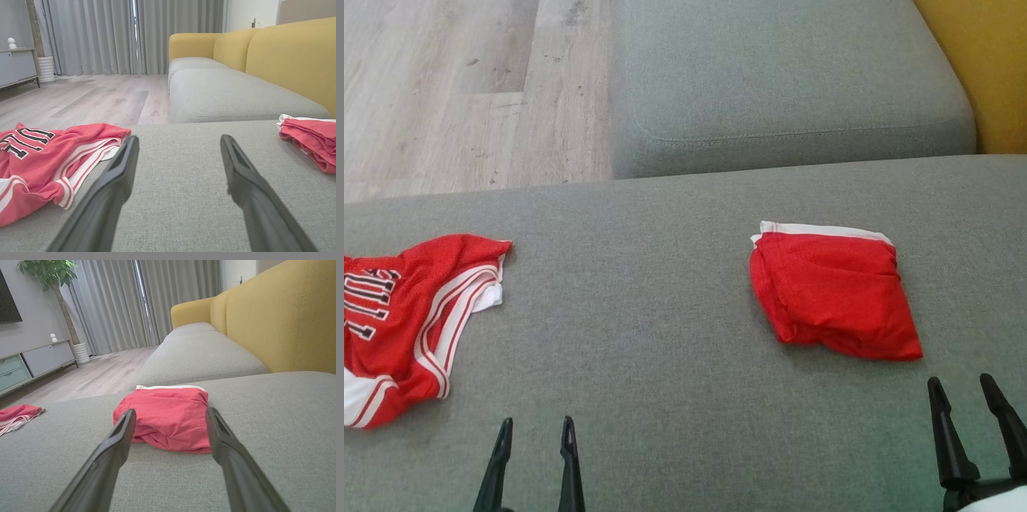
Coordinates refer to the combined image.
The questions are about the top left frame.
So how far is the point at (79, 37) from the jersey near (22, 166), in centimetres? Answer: roughly 387.1 centimetres
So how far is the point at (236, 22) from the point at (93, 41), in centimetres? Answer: roughly 236.7 centimetres
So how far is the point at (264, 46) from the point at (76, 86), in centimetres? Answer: roughly 241.7 centimetres
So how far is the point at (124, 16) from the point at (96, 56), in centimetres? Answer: roughly 84.3 centimetres
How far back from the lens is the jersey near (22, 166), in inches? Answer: roughly 10.8 inches
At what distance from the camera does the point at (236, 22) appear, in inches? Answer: roughly 108.5 inches
